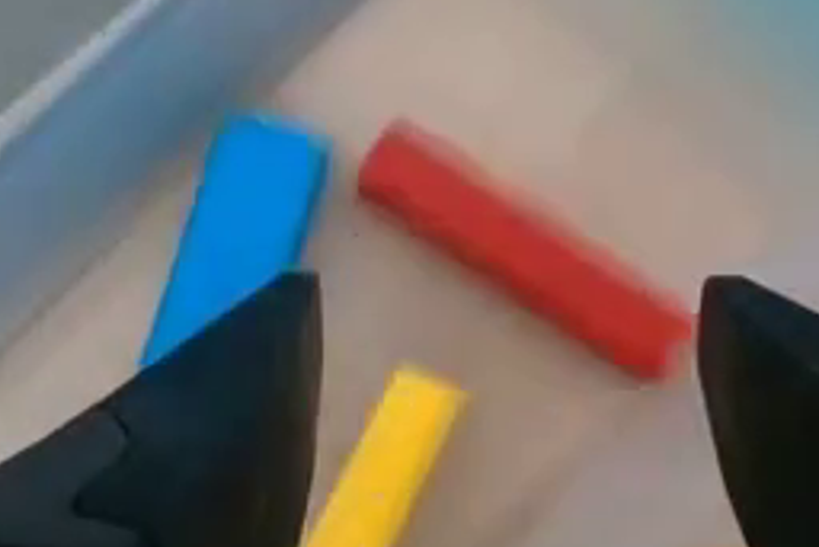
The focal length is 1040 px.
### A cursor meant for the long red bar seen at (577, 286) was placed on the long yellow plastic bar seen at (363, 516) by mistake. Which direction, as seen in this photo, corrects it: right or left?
right

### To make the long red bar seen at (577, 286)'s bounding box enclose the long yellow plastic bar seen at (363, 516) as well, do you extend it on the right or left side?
left

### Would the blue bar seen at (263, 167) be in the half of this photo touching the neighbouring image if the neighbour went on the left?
yes

